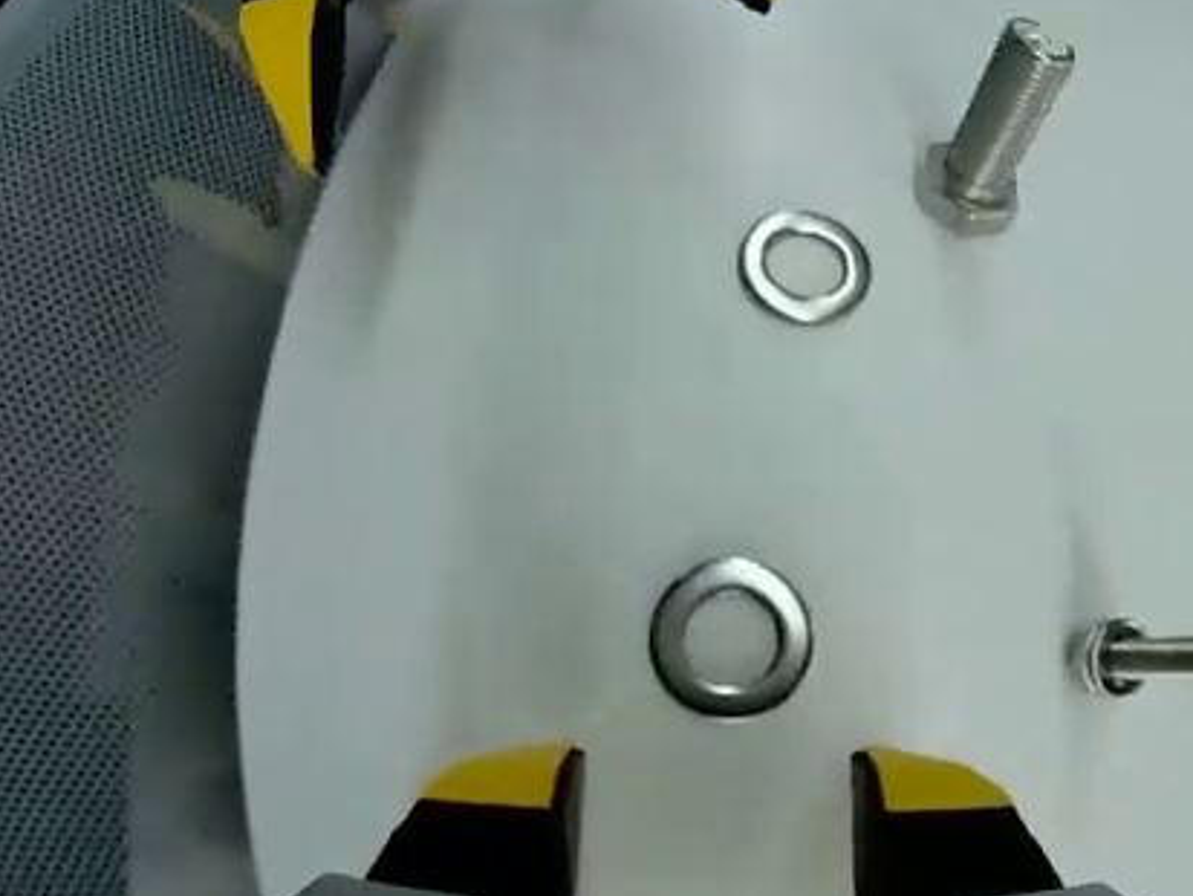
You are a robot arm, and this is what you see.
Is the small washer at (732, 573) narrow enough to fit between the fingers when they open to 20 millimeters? no
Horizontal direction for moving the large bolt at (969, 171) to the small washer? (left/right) left
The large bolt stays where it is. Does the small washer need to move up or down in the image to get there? up
